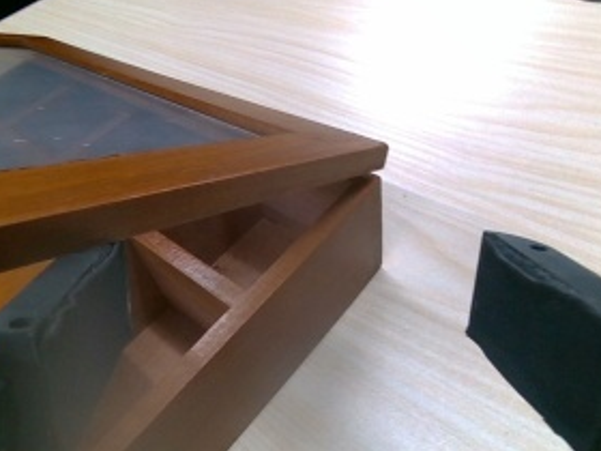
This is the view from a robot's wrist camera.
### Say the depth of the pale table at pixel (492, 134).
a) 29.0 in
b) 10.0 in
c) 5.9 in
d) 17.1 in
b) 10.0 in

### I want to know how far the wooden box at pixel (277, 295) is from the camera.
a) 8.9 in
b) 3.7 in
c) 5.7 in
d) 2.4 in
c) 5.7 in

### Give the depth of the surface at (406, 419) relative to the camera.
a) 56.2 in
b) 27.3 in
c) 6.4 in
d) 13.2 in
c) 6.4 in

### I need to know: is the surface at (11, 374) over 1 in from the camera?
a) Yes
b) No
a) Yes

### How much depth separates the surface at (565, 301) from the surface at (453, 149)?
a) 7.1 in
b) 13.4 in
a) 7.1 in

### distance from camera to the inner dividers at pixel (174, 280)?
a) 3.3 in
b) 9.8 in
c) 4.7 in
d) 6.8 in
d) 6.8 in

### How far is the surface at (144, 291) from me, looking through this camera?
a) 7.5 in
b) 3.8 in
a) 7.5 in

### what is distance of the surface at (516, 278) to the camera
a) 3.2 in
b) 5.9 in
a) 3.2 in

